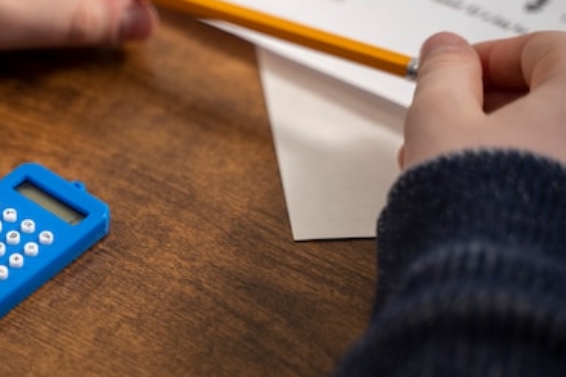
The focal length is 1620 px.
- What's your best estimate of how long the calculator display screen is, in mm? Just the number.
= 21
